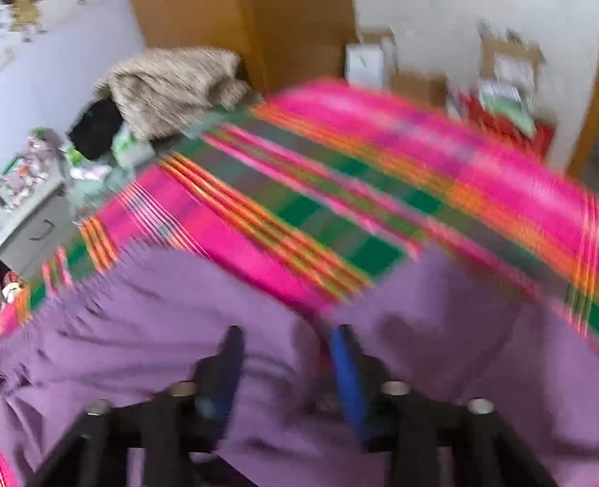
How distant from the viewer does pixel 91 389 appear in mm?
146

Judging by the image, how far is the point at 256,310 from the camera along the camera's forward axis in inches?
6.74

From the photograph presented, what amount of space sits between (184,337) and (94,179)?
2.286ft

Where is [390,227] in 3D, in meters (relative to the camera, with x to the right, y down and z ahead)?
(0.071, -0.013, 0.218)

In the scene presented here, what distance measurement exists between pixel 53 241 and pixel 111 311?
0.951m

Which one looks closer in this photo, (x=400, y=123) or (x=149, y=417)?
(x=149, y=417)

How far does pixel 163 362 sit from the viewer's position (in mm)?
158

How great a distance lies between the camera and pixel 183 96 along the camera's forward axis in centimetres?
65.6

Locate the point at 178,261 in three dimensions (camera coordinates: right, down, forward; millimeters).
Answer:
(-90, 13, 205)

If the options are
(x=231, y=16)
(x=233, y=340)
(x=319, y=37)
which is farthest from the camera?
(x=319, y=37)

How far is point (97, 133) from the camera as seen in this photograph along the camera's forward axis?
2.094 feet

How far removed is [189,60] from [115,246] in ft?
1.993

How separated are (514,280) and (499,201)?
0.279 feet

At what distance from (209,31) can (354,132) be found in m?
0.807

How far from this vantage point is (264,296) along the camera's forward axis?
0.175 m

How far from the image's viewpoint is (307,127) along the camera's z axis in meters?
0.327

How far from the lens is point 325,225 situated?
8.94 inches

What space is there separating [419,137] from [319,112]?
131 millimetres

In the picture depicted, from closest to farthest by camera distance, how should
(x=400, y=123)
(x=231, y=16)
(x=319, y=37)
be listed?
(x=400, y=123) → (x=231, y=16) → (x=319, y=37)

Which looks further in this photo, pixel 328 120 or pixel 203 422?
pixel 328 120

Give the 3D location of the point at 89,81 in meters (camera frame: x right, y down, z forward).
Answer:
(-0.979, -0.785, 0.947)

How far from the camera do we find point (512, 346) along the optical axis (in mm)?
143

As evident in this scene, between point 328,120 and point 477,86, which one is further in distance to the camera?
point 477,86
